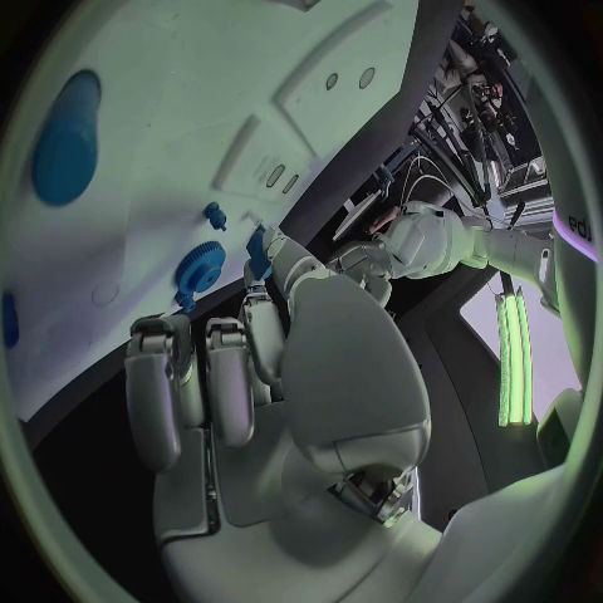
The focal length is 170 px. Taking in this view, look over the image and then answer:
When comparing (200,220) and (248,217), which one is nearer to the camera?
(200,220)

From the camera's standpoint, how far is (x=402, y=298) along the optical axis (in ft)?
8.75

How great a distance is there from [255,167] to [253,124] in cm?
3.2

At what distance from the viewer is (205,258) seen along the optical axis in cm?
15.5

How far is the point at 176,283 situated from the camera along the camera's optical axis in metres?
0.16

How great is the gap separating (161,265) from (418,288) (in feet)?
11.19

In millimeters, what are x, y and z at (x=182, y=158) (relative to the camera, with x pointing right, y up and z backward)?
(-65, 65, -70)

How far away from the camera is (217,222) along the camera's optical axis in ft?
0.41

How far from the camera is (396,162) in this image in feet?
3.10

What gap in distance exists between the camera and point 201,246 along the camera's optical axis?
0.15m

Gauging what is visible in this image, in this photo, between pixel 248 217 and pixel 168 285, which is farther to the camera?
pixel 248 217

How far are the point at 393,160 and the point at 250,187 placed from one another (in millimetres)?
1321

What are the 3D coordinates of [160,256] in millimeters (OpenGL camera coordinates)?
(-113, 30, -112)

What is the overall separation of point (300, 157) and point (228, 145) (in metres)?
0.09

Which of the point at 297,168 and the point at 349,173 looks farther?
the point at 349,173

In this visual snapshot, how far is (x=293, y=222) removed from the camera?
1.096 feet

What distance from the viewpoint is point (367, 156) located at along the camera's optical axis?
312 millimetres

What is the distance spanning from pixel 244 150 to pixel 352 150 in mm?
228

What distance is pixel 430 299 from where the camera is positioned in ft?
8.15

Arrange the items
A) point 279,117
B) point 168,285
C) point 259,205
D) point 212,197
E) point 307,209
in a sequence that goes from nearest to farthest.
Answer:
1. point 279,117
2. point 212,197
3. point 168,285
4. point 259,205
5. point 307,209

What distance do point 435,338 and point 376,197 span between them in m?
1.79

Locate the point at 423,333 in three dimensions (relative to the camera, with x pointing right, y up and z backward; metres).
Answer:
(1.936, -0.385, -2.132)

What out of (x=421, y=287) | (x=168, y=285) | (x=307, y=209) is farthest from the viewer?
(x=421, y=287)
